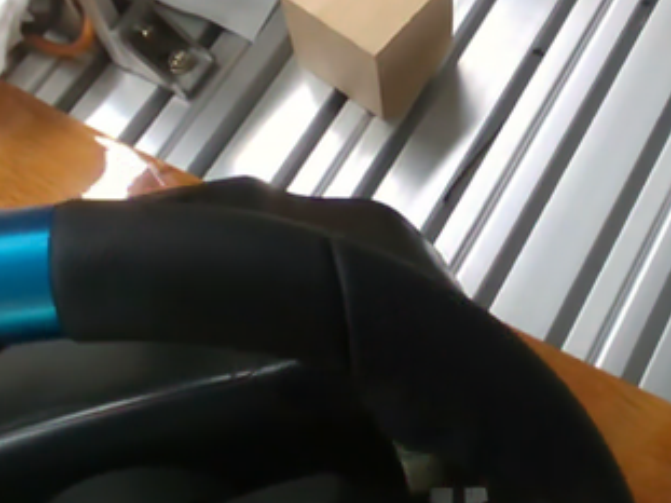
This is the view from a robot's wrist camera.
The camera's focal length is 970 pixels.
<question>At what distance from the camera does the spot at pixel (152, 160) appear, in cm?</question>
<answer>51.0</answer>
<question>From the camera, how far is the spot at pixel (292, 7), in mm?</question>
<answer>476</answer>
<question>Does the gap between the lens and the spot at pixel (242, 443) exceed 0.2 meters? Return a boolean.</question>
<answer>True</answer>
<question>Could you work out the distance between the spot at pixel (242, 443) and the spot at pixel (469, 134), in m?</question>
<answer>0.255</answer>
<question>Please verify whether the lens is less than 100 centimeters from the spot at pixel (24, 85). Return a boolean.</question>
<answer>True</answer>
